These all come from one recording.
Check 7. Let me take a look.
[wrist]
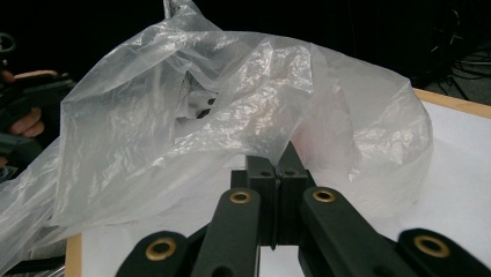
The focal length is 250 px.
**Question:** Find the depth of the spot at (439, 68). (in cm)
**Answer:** 139.0 centimeters

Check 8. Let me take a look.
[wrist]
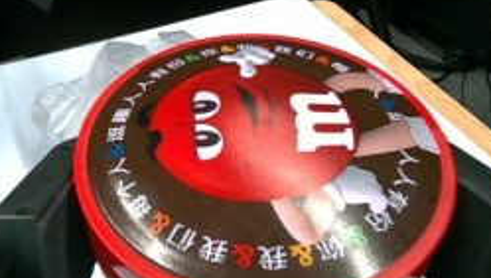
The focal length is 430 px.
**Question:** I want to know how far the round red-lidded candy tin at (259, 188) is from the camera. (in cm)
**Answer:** 7.0 centimeters

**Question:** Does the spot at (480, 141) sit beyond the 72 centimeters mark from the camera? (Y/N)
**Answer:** N

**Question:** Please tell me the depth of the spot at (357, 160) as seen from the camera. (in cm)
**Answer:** 7.5 centimeters

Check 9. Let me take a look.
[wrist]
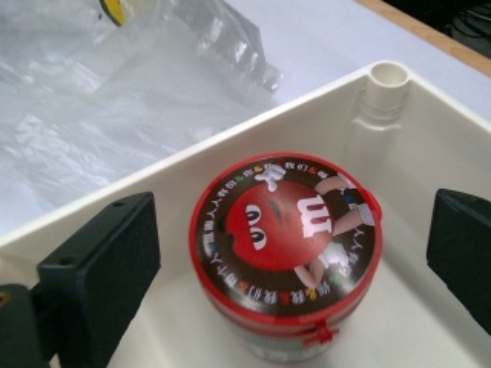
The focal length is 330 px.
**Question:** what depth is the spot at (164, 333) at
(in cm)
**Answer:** 16.7 centimeters

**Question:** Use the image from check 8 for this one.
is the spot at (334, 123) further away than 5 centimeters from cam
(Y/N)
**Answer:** Y

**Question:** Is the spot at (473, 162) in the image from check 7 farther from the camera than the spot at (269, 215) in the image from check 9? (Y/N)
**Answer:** Y

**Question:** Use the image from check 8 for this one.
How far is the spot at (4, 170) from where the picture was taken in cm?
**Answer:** 35.2 centimeters

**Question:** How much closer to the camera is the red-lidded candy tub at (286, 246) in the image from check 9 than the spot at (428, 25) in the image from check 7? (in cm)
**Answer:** 114.6 centimeters

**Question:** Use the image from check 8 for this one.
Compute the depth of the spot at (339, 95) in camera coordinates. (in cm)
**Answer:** 8.6 centimeters

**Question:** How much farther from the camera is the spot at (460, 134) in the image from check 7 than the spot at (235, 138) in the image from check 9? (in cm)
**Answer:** 16.7 centimeters

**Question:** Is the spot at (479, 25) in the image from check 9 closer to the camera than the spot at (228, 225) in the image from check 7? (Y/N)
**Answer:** N

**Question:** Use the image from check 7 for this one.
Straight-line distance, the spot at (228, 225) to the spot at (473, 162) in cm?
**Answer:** 32.5 centimeters

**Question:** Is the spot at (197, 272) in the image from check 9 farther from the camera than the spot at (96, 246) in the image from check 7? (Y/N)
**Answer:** N

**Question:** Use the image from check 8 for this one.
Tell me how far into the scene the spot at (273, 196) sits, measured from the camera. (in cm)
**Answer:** 6.9 centimeters

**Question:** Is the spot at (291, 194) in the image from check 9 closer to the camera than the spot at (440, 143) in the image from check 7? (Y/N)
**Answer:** Y

